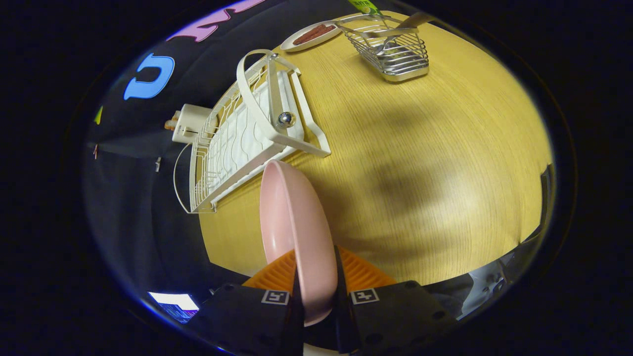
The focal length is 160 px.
Is the distance from the camera to the small white box at (190, 123) smaller than the distance from the camera to pixel (322, 112)?
A. No
B. Yes
-> A.
Depth estimate for the shiny metal knob at (286, 119), please.
A. 23.6 cm
B. 7.4 cm
C. 13.2 cm
D. 4.1 cm
-> C.
Give the depth of the white dish rack at (238, 144) relative to the camera.
A. 70.6 cm
B. 151.2 cm
C. 323.8 cm
D. 33.0 cm
-> D.
Estimate the real-world distance between the small white box at (190, 123) and pixel (322, 112).
A. 29.5 cm
B. 45.8 cm
-> B.
So how far away from us is pixel (413, 235) in this picture?
A. 10.1 cm
B. 20.3 cm
C. 14.3 cm
-> C.
Can you tell how far the pink plate at (295, 223) is from the camera?
A. 4.9 cm
B. 16.5 cm
C. 9.0 cm
D. 2.7 cm
-> C.
